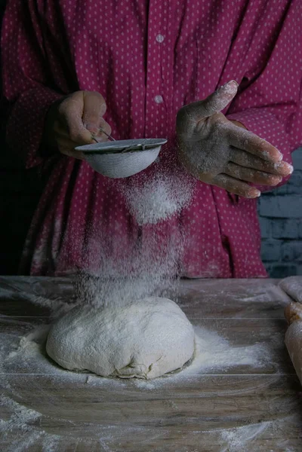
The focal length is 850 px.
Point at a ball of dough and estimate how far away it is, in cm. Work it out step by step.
Pixel: (123, 339)
Edge pixels: (47, 342), (192, 336)
Apparent size = √((192 - 47)² + (342 - 336)²) = 145 px
True size ≈ 20.0 cm
Depth = focal length × true size / apparent size = 850 × 20.0 / 145 = 117.2 cm
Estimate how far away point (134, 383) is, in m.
1.13
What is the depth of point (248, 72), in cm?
151.4
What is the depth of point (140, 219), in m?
1.48
